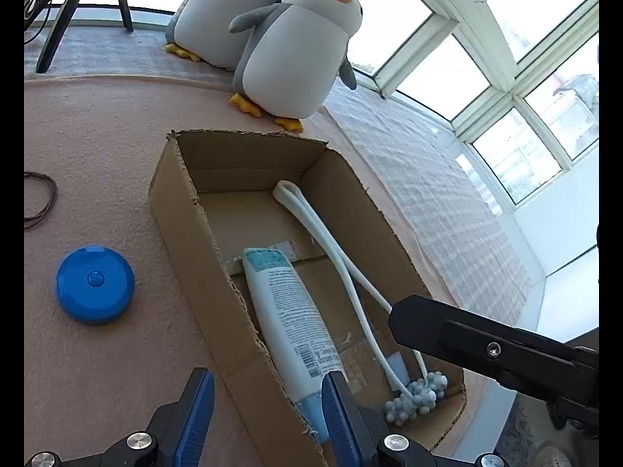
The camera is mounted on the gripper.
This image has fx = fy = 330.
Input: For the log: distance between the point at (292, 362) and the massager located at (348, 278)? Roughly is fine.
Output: 10 centimetres
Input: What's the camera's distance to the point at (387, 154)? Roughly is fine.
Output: 61 centimetres
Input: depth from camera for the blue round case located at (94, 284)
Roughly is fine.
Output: 16 centimetres
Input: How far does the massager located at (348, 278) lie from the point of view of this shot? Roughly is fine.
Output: 26 centimetres
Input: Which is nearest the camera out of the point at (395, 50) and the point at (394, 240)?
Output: the point at (394, 240)
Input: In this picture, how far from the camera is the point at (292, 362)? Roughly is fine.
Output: 19 centimetres
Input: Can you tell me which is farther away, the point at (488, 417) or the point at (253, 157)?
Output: the point at (488, 417)
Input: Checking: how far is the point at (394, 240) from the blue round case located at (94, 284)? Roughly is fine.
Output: 23 centimetres
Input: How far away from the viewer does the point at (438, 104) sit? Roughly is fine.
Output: 121 centimetres
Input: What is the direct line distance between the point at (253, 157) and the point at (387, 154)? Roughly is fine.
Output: 40 centimetres
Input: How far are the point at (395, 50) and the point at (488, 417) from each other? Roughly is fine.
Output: 89 centimetres
